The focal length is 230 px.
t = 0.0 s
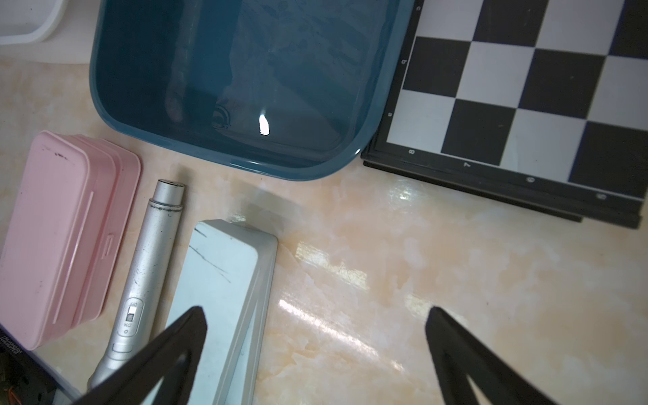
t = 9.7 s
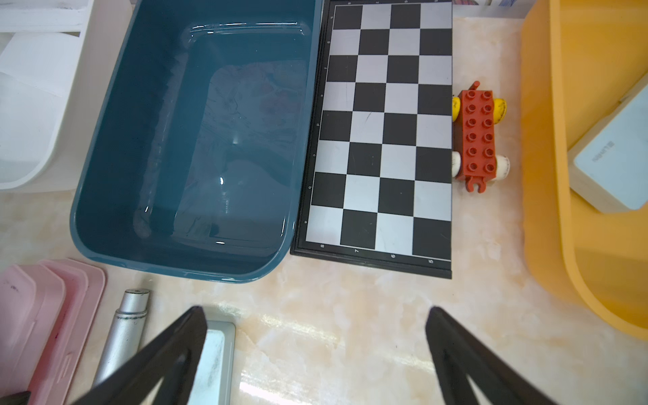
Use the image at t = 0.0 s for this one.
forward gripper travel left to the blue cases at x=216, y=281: 2.8 in
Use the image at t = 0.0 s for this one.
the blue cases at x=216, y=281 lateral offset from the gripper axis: left: 3.2 in
